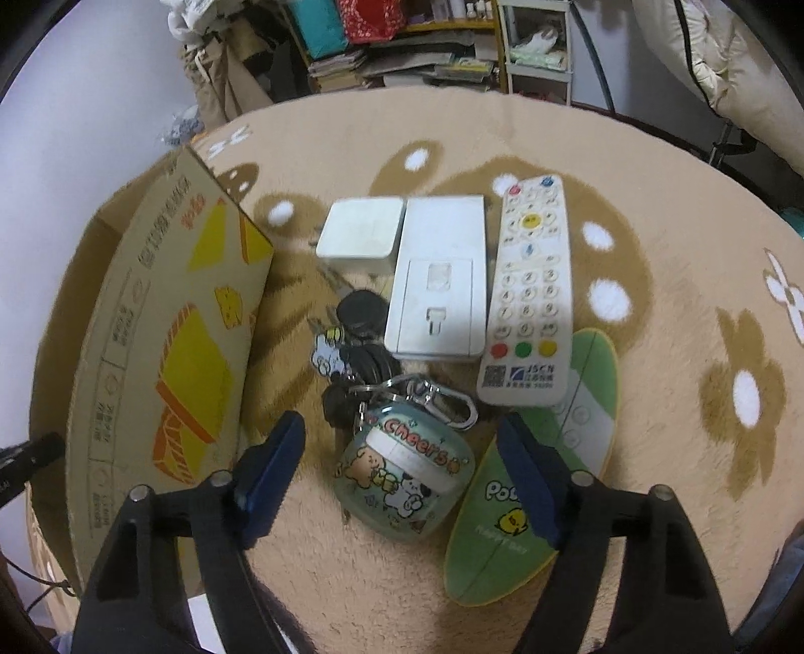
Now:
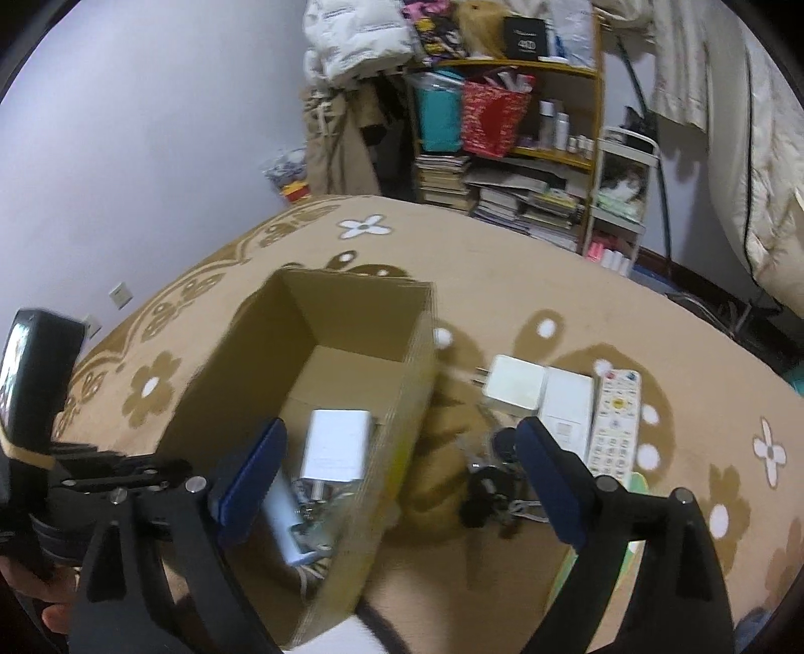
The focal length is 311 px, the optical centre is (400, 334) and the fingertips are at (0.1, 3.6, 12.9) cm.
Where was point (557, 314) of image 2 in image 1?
[430, 141]
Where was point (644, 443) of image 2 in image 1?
[597, 279]
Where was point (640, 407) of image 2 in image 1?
[572, 221]
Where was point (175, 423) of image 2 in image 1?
[36, 398]
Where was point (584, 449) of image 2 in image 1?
[482, 299]
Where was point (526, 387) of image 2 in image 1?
[376, 229]
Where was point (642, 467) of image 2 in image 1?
[601, 318]
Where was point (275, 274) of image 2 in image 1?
[94, 219]
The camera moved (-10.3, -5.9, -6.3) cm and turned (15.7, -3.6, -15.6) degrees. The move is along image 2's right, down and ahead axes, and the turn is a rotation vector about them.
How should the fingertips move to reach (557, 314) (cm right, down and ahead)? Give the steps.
In image 1: (430, 141)
Lens distortion: too large to triangulate
Estimated depth ≈ 32.2 cm
Right of the camera ≈ 17.9 cm
Down from the camera ≈ -2.3 cm
From the fingertips = (right, down, depth) - fingertips = (17.9, -2.3, 32.2) - (0.1, 3.6, 12.9) = (17.8, -5.9, 19.3) cm
Between the fingers? no
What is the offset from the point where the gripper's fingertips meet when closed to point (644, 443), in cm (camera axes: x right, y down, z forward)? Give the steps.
In image 1: (597, 279)
Lens distortion: too large to triangulate
Estimated depth ≈ 20.3 cm
Right of the camera ≈ 22.1 cm
Down from the camera ≈ 9.9 cm
From the fingertips = (right, down, depth) - fingertips = (22.1, 9.9, 20.3) - (0.1, 3.6, 12.9) = (22.0, 6.3, 7.4) cm
Between the fingers? no
